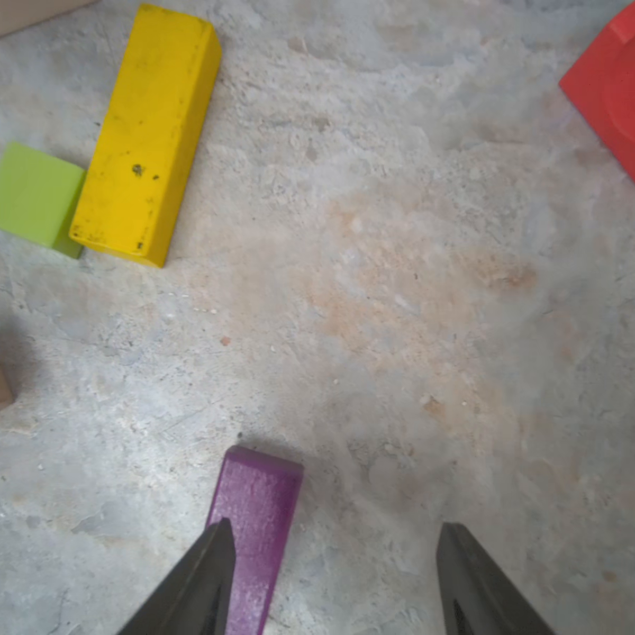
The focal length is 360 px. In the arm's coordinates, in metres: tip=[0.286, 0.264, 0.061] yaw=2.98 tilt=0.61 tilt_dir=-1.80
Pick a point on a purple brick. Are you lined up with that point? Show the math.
Purple brick: pixel (260, 479)
Where the gripper would land, going straight down: (333, 488)
Error right in the image: about -0.026 m
Error up in the image: about 0.007 m
Image right, in the arm's axes = (cos(yaw), sin(yaw)) = (cos(2.98), sin(2.98)) = (-0.987, 0.161)
Image up, in the arm's axes = (-sin(yaw), cos(yaw)) = (-0.161, -0.987)
Move = error right * image right + error up * image up = -0.026 * (-0.987, 0.161) + 0.007 * (-0.161, -0.987) = (0.025, -0.011) m
New position = tip + move = (0.286, 0.264) + (0.025, -0.011) = (0.311, 0.253) m
Distance to move = sqrt(0.025^2 + (-0.011)^2) = 0.027 m
Lined up (within 0.02 m)? 0.027 >= 0.02, so no
